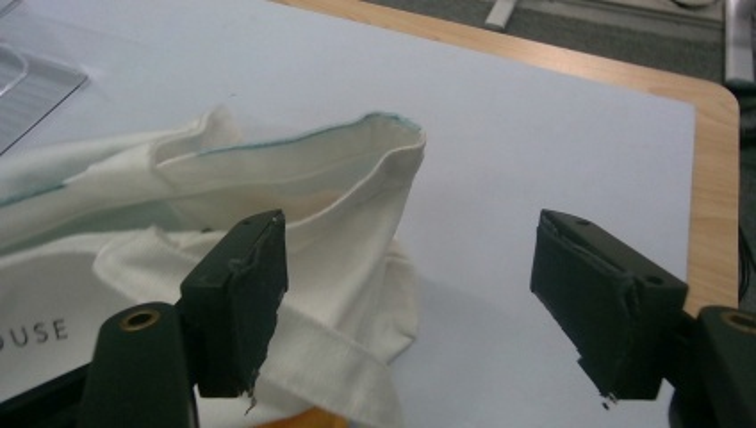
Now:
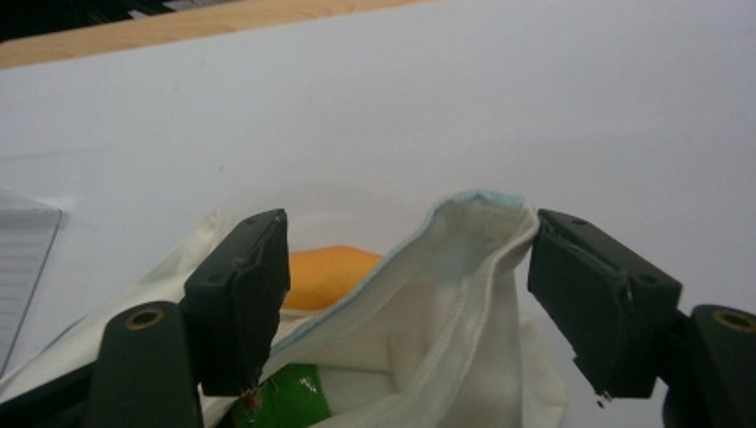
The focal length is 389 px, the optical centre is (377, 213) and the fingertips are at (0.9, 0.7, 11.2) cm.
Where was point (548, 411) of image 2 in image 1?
[398, 338]
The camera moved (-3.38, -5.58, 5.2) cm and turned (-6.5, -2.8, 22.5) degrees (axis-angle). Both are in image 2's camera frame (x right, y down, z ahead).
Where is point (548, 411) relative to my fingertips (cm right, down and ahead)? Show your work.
Match in image 1: (398, 338)
Lens distortion: small
Corrected for the turn = (398, 338) rotated by (6.5, 2.8, -22.5) degrees = (453, 272)
Shift in y = 272 - 411 = -139 px
Pixels from centre = 272 - 213 = 59 px
Depth = (focal length * move down - pixels from centre * move ahead) / shift = (389 * (-5.58) - 59 * 5.2) / (-139) = (-2170.62 - 306.8) / (-139) = -2477.42 / (-139) = 17.8 cm
Right of the camera = (x - centre x) * depth / focal length = (548 - 377) * 17.8 / 389 = 7.8 cm
Down from the camera = (y - centre y) * depth / focal length = (411 - 213) * 17.8 / 389 = 9.1 cm
Offset = (right, down, depth) - fingertips = (7.8, 9.1, 17.8) - (0.9, 0.7, 11.2) = (6.9, 8.4, 6.6) cm
Between the fingers? no
